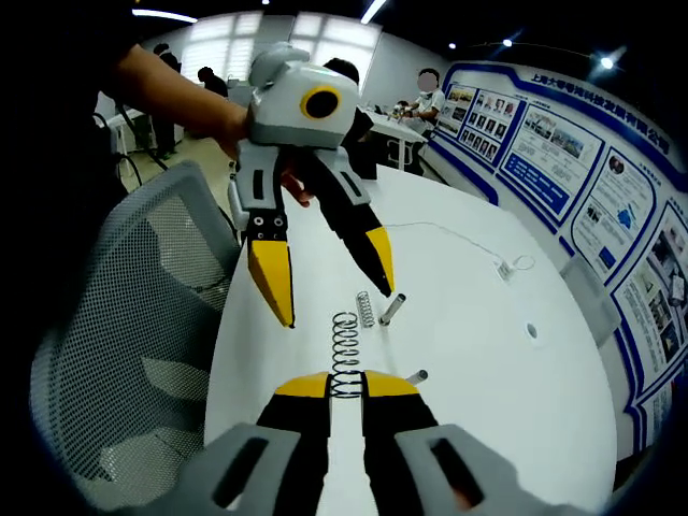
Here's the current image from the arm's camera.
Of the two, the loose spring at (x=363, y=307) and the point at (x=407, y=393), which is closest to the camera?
The point at (x=407, y=393).
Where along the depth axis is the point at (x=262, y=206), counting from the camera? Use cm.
Around 12.5 cm.
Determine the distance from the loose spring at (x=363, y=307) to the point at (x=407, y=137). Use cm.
Around 211.2 cm.
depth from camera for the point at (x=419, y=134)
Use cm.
Around 201.6 cm.
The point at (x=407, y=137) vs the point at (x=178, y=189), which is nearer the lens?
The point at (x=178, y=189).
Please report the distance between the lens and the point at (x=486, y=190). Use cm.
Around 251.2 cm.
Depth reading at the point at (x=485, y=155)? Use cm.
Around 245.1 cm.
